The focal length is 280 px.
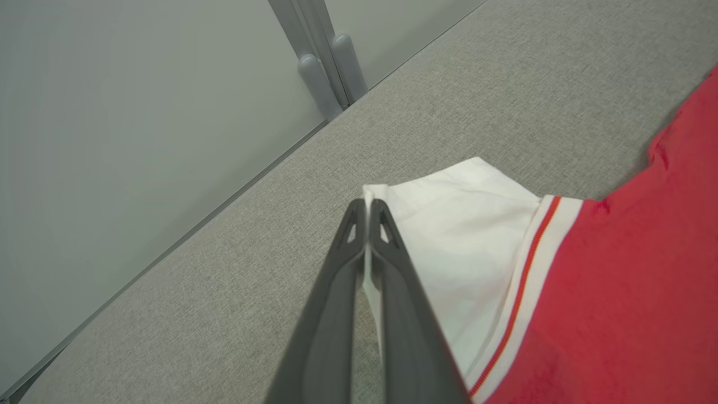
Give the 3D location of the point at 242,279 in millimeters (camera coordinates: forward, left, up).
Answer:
(206, 88, -66)

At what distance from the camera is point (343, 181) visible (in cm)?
22.5

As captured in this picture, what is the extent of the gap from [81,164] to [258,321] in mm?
385

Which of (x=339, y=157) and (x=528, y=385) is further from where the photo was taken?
(x=339, y=157)

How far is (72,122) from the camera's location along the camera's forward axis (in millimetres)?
326

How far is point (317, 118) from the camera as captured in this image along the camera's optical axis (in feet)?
1.868

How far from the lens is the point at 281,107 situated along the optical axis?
49.9cm

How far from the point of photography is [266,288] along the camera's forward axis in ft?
0.647

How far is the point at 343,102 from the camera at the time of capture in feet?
1.858

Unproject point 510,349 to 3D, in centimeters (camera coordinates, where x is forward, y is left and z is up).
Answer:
(14.5, -8.1, -8.5)

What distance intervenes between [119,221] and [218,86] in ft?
0.923

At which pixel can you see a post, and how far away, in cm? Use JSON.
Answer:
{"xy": [326, 62], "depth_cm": 48.6}

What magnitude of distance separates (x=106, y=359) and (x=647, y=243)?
15.31 inches

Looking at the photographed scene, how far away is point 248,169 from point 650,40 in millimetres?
580

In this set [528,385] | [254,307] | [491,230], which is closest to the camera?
[528,385]

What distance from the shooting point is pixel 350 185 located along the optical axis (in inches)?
8.69

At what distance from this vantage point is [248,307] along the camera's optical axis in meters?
0.194
